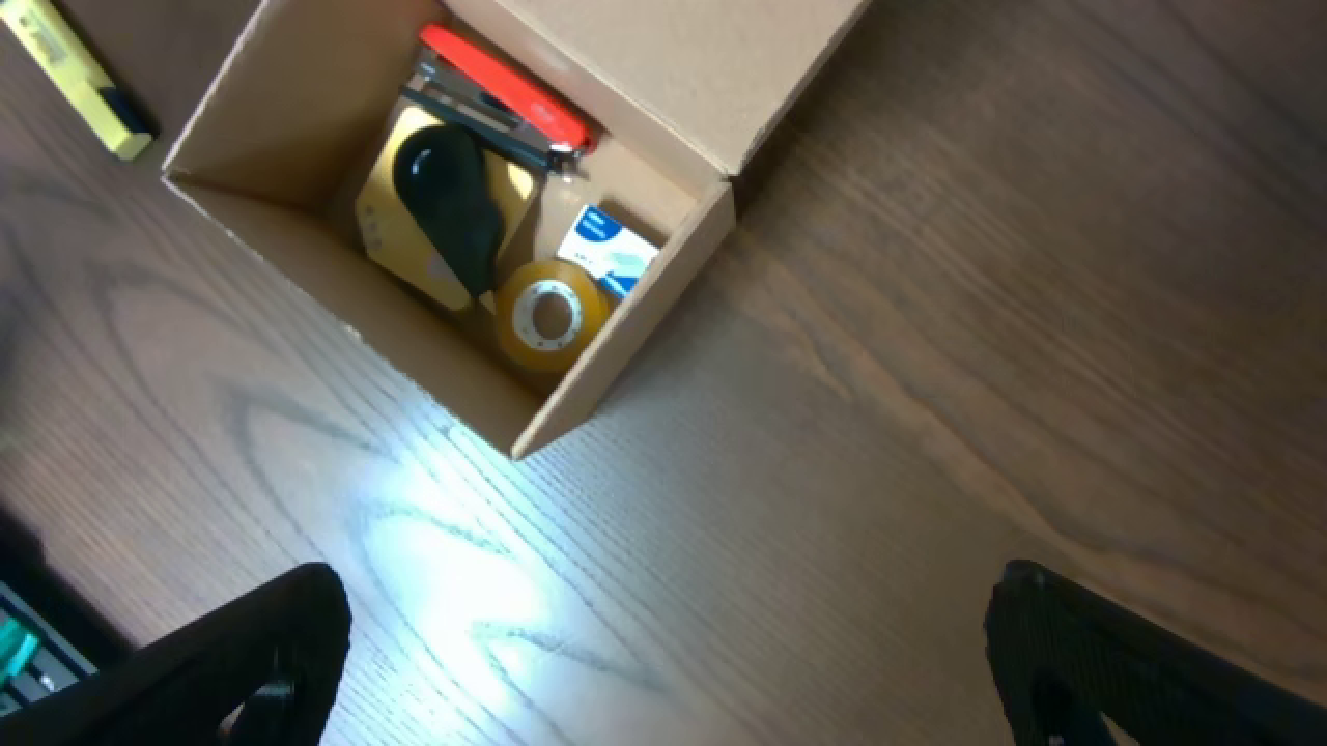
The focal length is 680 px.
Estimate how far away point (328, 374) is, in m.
0.375
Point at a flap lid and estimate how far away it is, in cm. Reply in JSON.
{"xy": [712, 61], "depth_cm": 23.5}
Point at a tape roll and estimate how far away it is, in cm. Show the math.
Location: (550, 282)
Edge pixels: (512, 357), (582, 269)
Size in pixels = √((582 − 512)² + (357 − 269)²) = 112 px
Real size ≈ 5.6 cm
Depth = focal length × real size / size in pixels = 680 × 5.6 / 112 = 34.0 cm
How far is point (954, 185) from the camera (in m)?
0.323
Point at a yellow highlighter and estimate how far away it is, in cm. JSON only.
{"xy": [104, 106], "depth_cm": 36.6}
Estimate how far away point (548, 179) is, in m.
0.346
